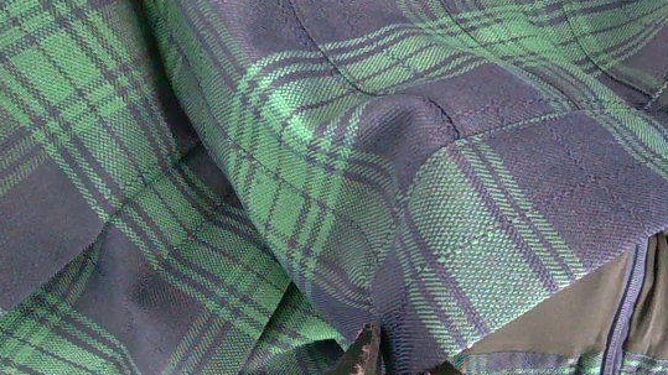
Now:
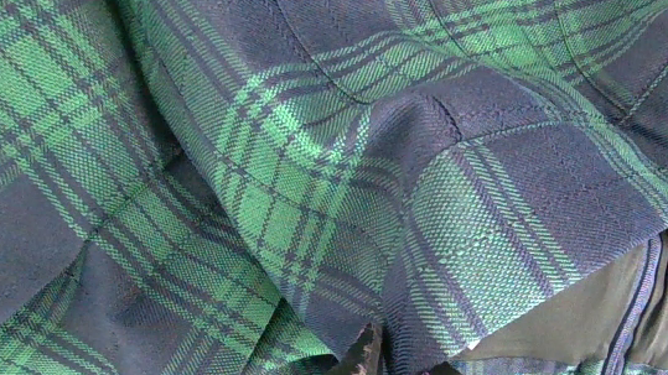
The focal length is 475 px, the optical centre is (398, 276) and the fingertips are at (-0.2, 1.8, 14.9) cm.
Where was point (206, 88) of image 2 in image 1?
[216, 79]
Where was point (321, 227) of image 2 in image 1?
[322, 217]
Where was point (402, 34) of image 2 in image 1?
[414, 27]
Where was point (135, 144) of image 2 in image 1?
[155, 133]
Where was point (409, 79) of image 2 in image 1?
[412, 72]
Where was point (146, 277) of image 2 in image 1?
[162, 260]
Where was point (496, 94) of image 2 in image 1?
[495, 92]
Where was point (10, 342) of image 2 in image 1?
[26, 322]
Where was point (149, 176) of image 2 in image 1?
[167, 165]
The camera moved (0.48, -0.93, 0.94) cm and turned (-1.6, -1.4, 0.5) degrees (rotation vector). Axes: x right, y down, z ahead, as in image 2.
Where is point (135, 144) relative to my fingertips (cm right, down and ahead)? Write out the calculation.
Same point in image 1: (155, 133)
Lens distortion: small
Without the rotation = (155, 133) rotated by (1.6, 1.4, -0.5) degrees = (166, 122)
Parallax in x = 166 - 135 = 31 px
Pixels from centre = 166 - 398 = -232 px
Depth = (focal length · move right - pixels from centre · move ahead) / parallax = (475 · 0.48 - (-232) · 0.94) / 31 = (228 - (-218.08)) / 31 = 446.08 / 31 = 14.4 cm
Right of the camera ≈ -8.1 cm
Down from the camera ≈ -4.1 cm
From the fingertips = (right, down, depth) - fingertips = (-8.1, -4.1, 14.4) - (-0.2, 1.8, 14.9) = (-7.9, -5.9, -0.5) cm
Would closing now pinch that exact spot? no
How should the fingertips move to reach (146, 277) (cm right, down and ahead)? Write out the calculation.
Same point in image 1: (162, 260)
Lens distortion: small
Without the rotation = (162, 260) rotated by (1.6, 1.4, -0.5) degrees = (176, 249)
Parallax in x = 176 - 146 = 30 px
Pixels from centre = 176 - 398 = -222 px
Depth = (focal length · move right - pixels from centre · move ahead) / parallax = (475 · 0.48 - (-222) · 0.94) / 30 = (228 - (-208.68)) / 30 = 436.68 / 30 = 14.6 cm
Right of the camera = (x - centre x) · depth / focal length = (146 - 398) · 14.6 / 475 = -7.7 cm
Down from the camera = (y - centre y) · depth / focal length = (277 - 276) · 14.6 / 475 = 0.0 cm
From the fingertips = (right, down, depth) - fingertips = (-7.7, 0.0, 14.6) - (-0.2, 1.8, 14.9) = (-7.5, -1.8, -0.3) cm
Would closing now pinch that exact spot? no
